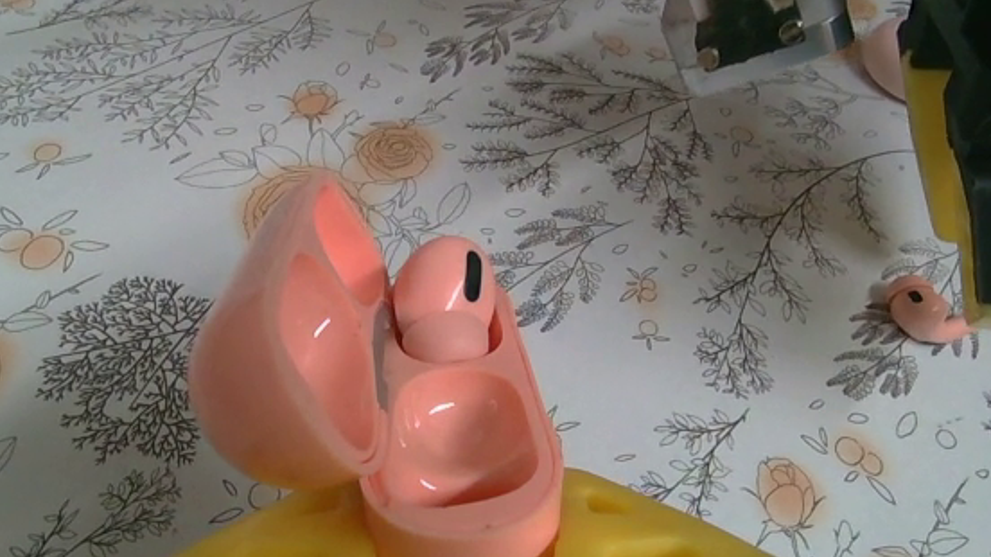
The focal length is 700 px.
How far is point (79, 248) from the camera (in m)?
0.208
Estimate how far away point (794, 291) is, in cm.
23.0
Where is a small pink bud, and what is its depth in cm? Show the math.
Location: (927, 309)
Endpoints: (891, 281), (951, 344)
Size in pixels = √((951 - 891)² + (344 - 281)²) = 87 px
Actual size ≈ 2.6 cm
Depth = focal length × actual size / size in pixels = 700 × 2.6 / 87 = 20.9 cm
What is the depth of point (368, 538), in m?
0.071
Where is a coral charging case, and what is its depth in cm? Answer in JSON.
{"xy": [455, 486], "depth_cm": 7.5}
